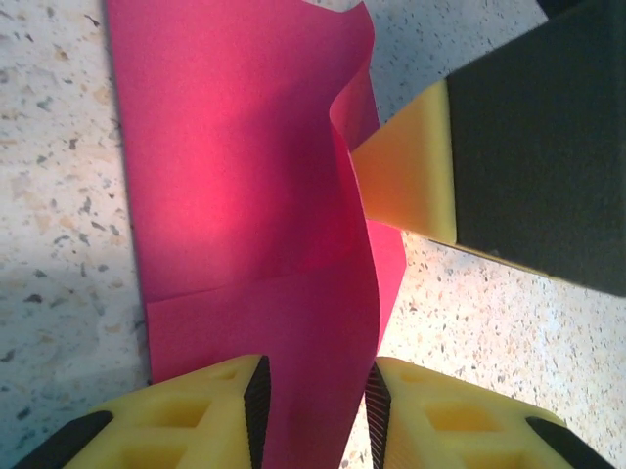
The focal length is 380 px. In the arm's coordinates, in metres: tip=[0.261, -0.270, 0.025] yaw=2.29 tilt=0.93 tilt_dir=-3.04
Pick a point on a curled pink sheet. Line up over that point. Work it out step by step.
Curled pink sheet: at (261, 259)
Going straight down, the gripper lands at: (285, 368)
Gap right in the picture ≈ -0.008 m
Gap up in the picture ≈ 0.030 m
Picture right, in the arm's axes = (cos(yaw), sin(yaw)) = (cos(2.29), sin(2.29)) = (-0.659, 0.752)
Picture up, in the arm's axes = (-sin(yaw), cos(yaw)) = (-0.752, -0.659)
Move = gap right × picture right + gap up × picture up = -0.008 × (-0.659, 0.752) + 0.030 × (-0.752, -0.659) = (-0.017, -0.026) m
Goal = tip + move = (0.261, -0.270) + (-0.017, -0.026) = (0.244, -0.296) m
Distance to move = √((-0.017)² + (-0.026)²) = 0.031 m
Lined up to begin with (within 0.02 m)? 0.031 ≥ 0.02, so no
